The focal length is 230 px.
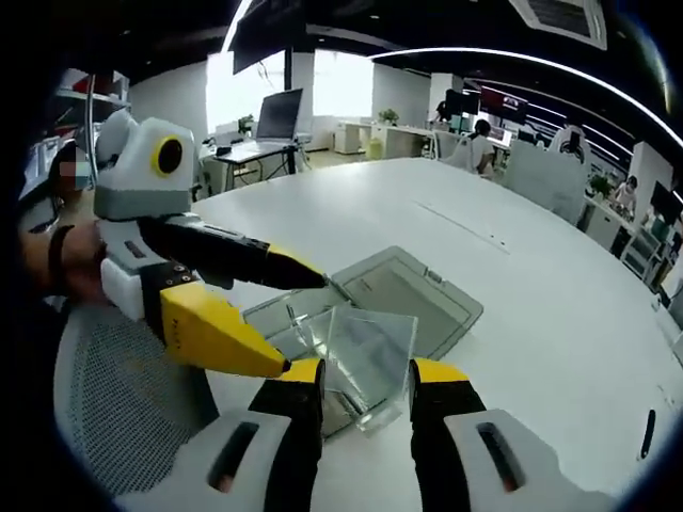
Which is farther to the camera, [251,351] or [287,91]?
[287,91]

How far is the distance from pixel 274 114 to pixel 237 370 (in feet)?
3.507

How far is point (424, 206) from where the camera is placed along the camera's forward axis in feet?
1.953

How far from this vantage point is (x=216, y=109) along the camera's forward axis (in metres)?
2.774

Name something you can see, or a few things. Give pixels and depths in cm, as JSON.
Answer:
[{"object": "monitor", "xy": [275, 112], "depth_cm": 79.9}, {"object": "white table", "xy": [534, 299], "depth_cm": 31.4}]

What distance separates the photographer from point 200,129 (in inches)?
110.31

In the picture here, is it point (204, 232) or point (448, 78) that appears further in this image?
point (448, 78)

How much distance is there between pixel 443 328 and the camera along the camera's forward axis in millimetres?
230

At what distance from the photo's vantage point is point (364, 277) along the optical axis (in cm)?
29.7

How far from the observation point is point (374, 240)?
1.446 feet

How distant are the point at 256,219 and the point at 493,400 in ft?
1.886

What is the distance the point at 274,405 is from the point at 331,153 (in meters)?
5.303

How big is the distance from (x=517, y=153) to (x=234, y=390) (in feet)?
4.336

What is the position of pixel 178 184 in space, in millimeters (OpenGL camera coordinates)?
(-123, 52, -110)

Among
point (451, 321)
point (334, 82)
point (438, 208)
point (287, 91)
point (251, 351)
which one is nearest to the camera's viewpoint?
point (251, 351)

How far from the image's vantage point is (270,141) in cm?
85.9

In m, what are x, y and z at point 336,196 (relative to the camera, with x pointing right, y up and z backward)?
(-0.064, 0.178, -0.617)

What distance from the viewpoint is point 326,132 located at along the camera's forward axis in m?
4.484
